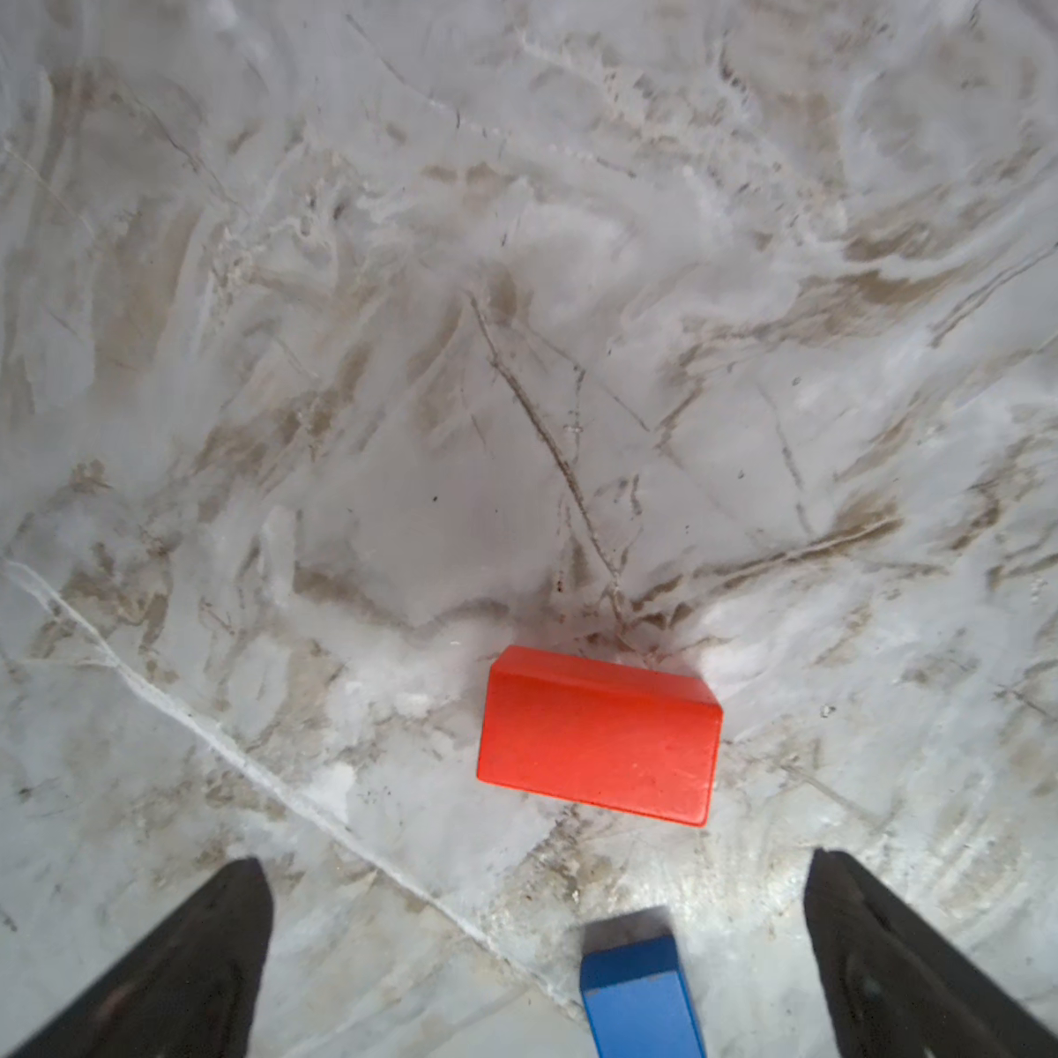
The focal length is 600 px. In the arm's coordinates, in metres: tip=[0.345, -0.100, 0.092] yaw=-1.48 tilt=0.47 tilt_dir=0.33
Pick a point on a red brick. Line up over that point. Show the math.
Red brick: pixel (599, 736)
Where the gripper would land: (564, 763)
Offset right in the image ≈ 0.010 m
Offset up in the image ≈ 0.007 m
Image right, in the arm's axes = (cos(yaw), sin(yaw)) = (cos(-1.48), sin(-1.48)) = (0.091, -0.996)
Image up, in the arm's axes = (-sin(yaw), cos(yaw)) = (0.996, 0.091)
Move = offset right × image right + offset up × image up = 0.010 × (0.091, -0.996) + 0.007 × (0.996, 0.091) = (0.008, -0.009) m
Target = tip + move = (0.345, -0.100) + (0.008, -0.009) = (0.353, -0.109) m
Distance to move = √(0.008² + (-0.009)²) = 0.012 m
Already lined up (within 0.02 m)? 0.012 < 0.02, so yes
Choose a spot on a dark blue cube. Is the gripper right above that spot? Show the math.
Dark blue cube: pixel (638, 994)
Where the gripper would land: (564, 763)
Offset right in the image ≈ 0.020 m
Offset up in the image ≈ -0.066 m
Image right, in the arm's axes = (cos(yaw), sin(yaw)) = (cos(-1.48), sin(-1.48)) = (0.091, -0.996)
Image up, in the arm's axes = (-sin(yaw), cos(yaw)) = (0.996, 0.091)
Move = offset right × image right + offset up × image up = 0.020 × (0.091, -0.996) + (-0.066) × (0.996, 0.091) = (-0.064, -0.026) m
Target = tip + move = (0.345, -0.100) + (-0.064, -0.026) = (0.281, -0.126) m
Distance to move = √((-0.064)² + (-0.026)²) = 0.069 m
Lined up (within 0.02 m)? 0.069 ≥ 0.02, so no
